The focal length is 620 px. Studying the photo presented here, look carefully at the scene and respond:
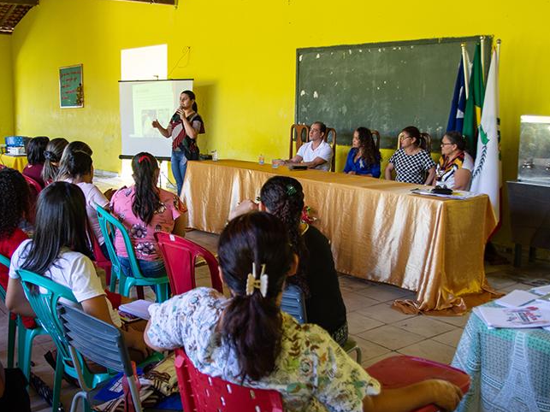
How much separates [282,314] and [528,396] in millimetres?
1033

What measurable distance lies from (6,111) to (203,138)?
6.92 m

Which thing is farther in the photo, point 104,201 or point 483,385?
point 104,201

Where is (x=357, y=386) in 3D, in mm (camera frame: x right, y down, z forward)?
(172, 379, 1297)

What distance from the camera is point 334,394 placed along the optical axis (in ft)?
4.20

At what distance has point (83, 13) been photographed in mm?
11016

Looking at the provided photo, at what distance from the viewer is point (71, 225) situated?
2.07 m

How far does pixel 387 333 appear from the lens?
348 cm

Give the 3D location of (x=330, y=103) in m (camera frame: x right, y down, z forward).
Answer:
(0.61, -1.14, 6.87)

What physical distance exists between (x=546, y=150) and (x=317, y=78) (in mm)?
2790

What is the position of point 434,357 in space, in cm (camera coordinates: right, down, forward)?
(81, 77, 316)

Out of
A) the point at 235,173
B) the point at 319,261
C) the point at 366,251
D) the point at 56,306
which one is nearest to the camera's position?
the point at 56,306

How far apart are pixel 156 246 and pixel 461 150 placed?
9.32ft

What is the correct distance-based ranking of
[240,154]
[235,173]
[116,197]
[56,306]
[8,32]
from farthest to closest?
[8,32] > [240,154] > [235,173] > [116,197] > [56,306]

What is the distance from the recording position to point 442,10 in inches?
227

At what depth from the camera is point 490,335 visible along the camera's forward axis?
6.53 ft

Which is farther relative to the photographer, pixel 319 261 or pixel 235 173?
pixel 235 173

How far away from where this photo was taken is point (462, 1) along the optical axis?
5.64 m

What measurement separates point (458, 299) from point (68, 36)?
982 cm

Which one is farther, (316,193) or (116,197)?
(316,193)

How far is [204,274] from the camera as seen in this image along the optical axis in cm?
468

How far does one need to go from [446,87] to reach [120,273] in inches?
147

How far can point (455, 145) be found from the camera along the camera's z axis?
493cm
